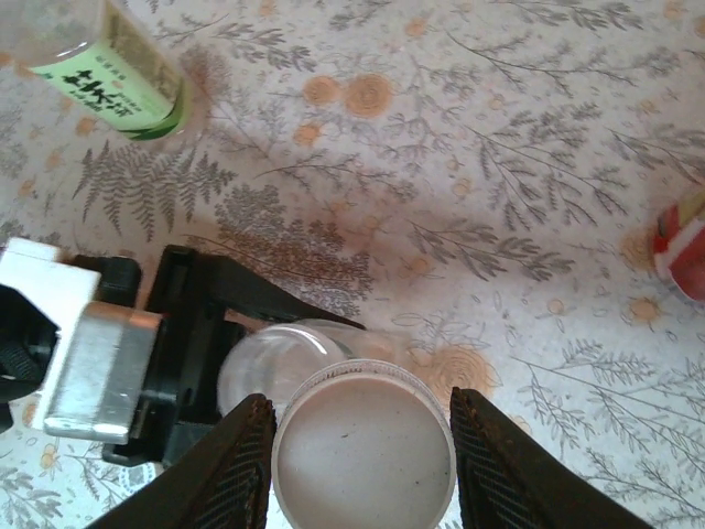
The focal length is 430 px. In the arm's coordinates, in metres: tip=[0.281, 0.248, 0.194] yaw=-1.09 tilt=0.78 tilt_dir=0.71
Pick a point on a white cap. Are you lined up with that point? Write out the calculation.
White cap: pixel (364, 463)
Going straight down, the gripper lands at: (363, 412)
Gap right in the image: about 0.002 m
Gap up in the image: about -0.010 m
Image right, in the arm's axes = (cos(yaw), sin(yaw)) = (cos(-1.09), sin(-1.09)) = (0.462, -0.887)
Image up, in the arm's axes = (-sin(yaw), cos(yaw)) = (0.887, 0.462)
Move = gap right * image right + gap up * image up = 0.002 * (0.462, -0.887) + (-0.010) * (0.887, 0.462) = (-0.008, -0.006) m
Goal = tip + move = (0.281, 0.248) + (-0.008, -0.006) = (0.273, 0.242) m
Length of the move = sqrt((-0.008)^2 + (-0.006)^2) = 0.010 m
Lined up (within 0.02 m)? 0.010 < 0.02, so yes
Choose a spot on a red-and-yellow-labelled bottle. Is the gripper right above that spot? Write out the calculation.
Red-and-yellow-labelled bottle: pixel (683, 248)
Going straight down, the gripper lands at: (363, 412)
Gap right in the image: about 0.142 m
Gap up in the image: about 0.074 m
Image right, in the arm's axes = (cos(yaw), sin(yaw)) = (cos(-1.09), sin(-1.09)) = (0.462, -0.887)
Image up, in the arm's axes = (-sin(yaw), cos(yaw)) = (0.887, 0.462)
Move = gap right * image right + gap up * image up = 0.142 * (0.462, -0.887) + 0.074 * (0.887, 0.462) = (0.131, -0.092) m
Goal = tip + move = (0.281, 0.248) + (0.131, -0.092) = (0.412, 0.156) m
Length of the move = sqrt(0.131^2 + (-0.092)^2) = 0.160 m
Lined up (within 0.02 m)? 0.160 >= 0.02, so no
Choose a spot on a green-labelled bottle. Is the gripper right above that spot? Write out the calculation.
Green-labelled bottle: pixel (110, 66)
Going straight down, the gripper lands at: (363, 412)
Gap right in the image: about -0.171 m
Gap up in the image: about 0.198 m
Image right, in the arm's axes = (cos(yaw), sin(yaw)) = (cos(-1.09), sin(-1.09)) = (0.462, -0.887)
Image up, in the arm's axes = (-sin(yaw), cos(yaw)) = (0.887, 0.462)
Move = gap right * image right + gap up * image up = -0.171 * (0.462, -0.887) + 0.198 * (0.887, 0.462) = (0.097, 0.243) m
Goal = tip + move = (0.281, 0.248) + (0.097, 0.243) = (0.378, 0.491) m
Length of the move = sqrt(0.097^2 + 0.243^2) = 0.262 m
Lined up (within 0.02 m)? 0.262 >= 0.02, so no
